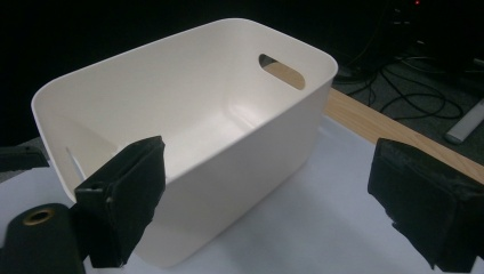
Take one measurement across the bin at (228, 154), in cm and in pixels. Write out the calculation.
Actual size ~ 22.5 cm
Opposite edges: (164, 38), (236, 220)
Apparent size = sqrt((236 - 164)**2 + (220 - 38)**2) = 196 px
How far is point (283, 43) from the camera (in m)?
0.295
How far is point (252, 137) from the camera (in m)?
0.189
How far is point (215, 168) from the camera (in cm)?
17.9
